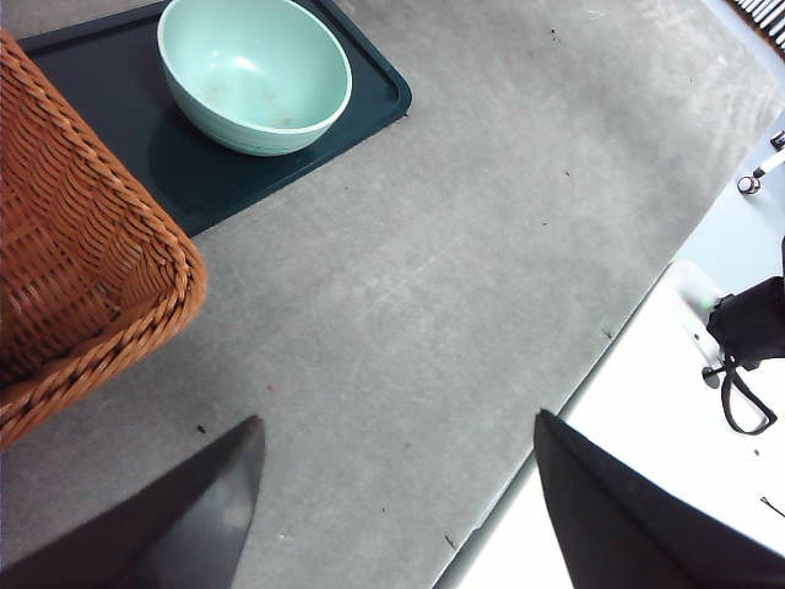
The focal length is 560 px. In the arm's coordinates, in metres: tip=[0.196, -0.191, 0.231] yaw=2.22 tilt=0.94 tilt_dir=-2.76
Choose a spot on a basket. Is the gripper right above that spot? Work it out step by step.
Basket: pixel (104, 279)
Going straight down, the gripper lands at: (266, 545)
Gap right in the image ~ -0.105 m
Gap up in the image ~ 0.123 m
Image right, in the arm's axes = (cos(yaw), sin(yaw)) = (cos(2.22), sin(2.22)) = (-0.605, 0.797)
Image up, in the arm's axes = (-sin(yaw), cos(yaw)) = (-0.797, -0.605)
Move = gap right * image right + gap up * image up = -0.105 * (-0.605, 0.797) + 0.123 * (-0.797, -0.605) = (-0.035, -0.158) m
New position = tip + move = (0.196, -0.191) + (-0.035, -0.158) = (0.161, -0.349) m
Length of the move = sqrt((-0.035)**2 + (-0.158)**2) = 0.162 m
Lined up (within 0.02 m)? 0.162 >= 0.02, so no
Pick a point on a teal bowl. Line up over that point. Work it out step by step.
Teal bowl: pixel (258, 73)
Going straight down, the gripper lands at: (266, 545)
Gap right in the image ~ -0.049 m
Gap up in the image ~ 0.314 m
Image right, in the arm's axes = (cos(yaw), sin(yaw)) = (cos(2.22), sin(2.22)) = (-0.605, 0.797)
Image up, in the arm's axes = (-sin(yaw), cos(yaw)) = (-0.797, -0.605)
Move = gap right * image right + gap up * image up = -0.049 * (-0.605, 0.797) + 0.314 * (-0.797, -0.605) = (-0.221, -0.229) m
New position = tip + move = (0.196, -0.191) + (-0.221, -0.229) = (-0.025, -0.420) m
Length of the move = sqrt((-0.221)**2 + (-0.229)**2) = 0.318 m
Lined up before the move (within 0.02 m)? 0.318 >= 0.02, so no
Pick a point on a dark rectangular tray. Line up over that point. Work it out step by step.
Dark rectangular tray: pixel (102, 61)
Going straight down, the gripper lands at: (266, 545)
Gap right in the image ~ -0.146 m
Gap up in the image ~ 0.285 m
Image right, in the arm's axes = (cos(yaw), sin(yaw)) = (cos(2.22), sin(2.22)) = (-0.605, 0.797)
Image up, in the arm's axes = (-sin(yaw), cos(yaw)) = (-0.797, -0.605)
Move = gap right * image right + gap up * image up = -0.146 * (-0.605, 0.797) + 0.285 * (-0.797, -0.605) = (-0.139, -0.289) m
New position = tip + move = (0.196, -0.191) + (-0.139, -0.289) = (0.057, -0.480) m
Length of the move = sqrt((-0.139)**2 + (-0.289)**2) = 0.321 m
Lined up before the move (within 0.02 m)? 0.321 >= 0.02, so no
